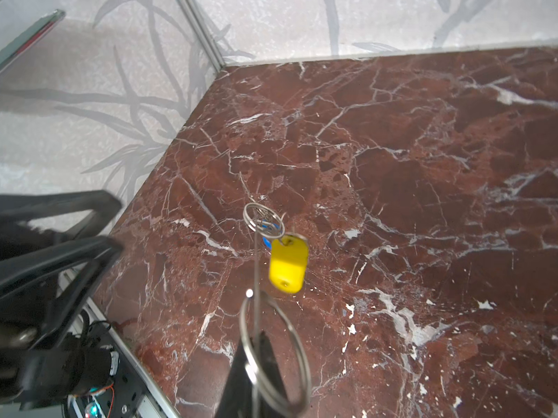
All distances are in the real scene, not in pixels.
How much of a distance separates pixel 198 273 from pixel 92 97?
1.569ft

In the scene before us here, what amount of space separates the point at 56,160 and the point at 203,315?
48.8 cm

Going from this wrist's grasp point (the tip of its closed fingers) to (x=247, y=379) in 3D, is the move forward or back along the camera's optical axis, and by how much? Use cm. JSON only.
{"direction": "back", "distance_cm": 2.4}

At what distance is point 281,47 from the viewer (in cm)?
64.4

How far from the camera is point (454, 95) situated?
424mm

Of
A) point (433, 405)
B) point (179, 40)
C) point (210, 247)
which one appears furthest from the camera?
point (179, 40)

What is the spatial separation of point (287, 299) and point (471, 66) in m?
0.47

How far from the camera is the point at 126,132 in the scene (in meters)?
0.60

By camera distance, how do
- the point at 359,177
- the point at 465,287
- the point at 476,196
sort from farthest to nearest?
the point at 359,177 > the point at 476,196 > the point at 465,287

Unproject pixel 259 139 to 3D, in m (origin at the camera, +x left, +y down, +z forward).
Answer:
(0.048, -0.146, 0.533)

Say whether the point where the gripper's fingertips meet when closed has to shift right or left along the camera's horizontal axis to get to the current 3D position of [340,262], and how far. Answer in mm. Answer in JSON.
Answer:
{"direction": "right", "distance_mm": 99}

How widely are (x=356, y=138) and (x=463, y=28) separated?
0.26 meters

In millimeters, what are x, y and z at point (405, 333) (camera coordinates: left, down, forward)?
(-146, 138, 298)

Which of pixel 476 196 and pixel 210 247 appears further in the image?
pixel 210 247

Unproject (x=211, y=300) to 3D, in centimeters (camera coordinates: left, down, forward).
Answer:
(11.9, 14.8, 39.3)

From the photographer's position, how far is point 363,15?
0.51m

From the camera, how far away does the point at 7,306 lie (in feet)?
0.32

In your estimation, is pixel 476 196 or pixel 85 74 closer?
pixel 476 196

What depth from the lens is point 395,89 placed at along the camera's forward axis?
469mm

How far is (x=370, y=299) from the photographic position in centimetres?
32.4

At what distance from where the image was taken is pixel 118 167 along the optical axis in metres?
0.60

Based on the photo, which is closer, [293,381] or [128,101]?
[293,381]

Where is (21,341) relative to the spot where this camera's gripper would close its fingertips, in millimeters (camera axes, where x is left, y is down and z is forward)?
(120, 13, 12)

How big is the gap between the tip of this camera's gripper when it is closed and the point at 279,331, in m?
0.27

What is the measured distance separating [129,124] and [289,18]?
1.583ft

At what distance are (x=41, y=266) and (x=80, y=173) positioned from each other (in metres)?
0.60

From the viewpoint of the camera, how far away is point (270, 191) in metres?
0.46
